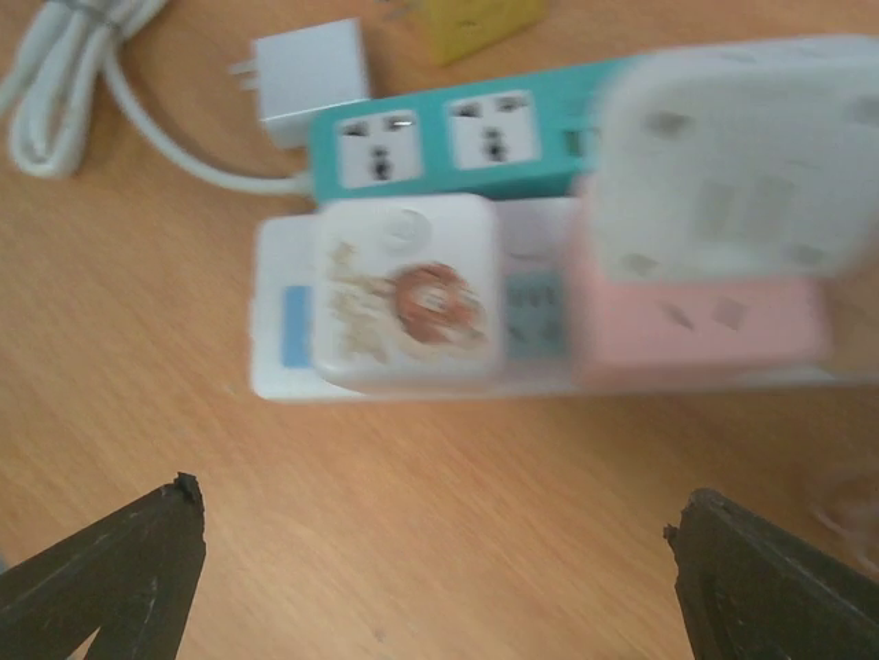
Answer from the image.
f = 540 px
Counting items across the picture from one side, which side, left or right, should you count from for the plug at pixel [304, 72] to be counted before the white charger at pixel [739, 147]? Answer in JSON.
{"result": "left"}

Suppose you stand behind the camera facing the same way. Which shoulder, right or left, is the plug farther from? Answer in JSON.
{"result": "right"}

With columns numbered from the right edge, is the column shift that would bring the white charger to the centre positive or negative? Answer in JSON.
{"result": "positive"}

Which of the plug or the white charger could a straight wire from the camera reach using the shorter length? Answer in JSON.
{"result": "the white charger"}

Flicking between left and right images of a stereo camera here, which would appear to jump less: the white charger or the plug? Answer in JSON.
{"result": "the plug"}

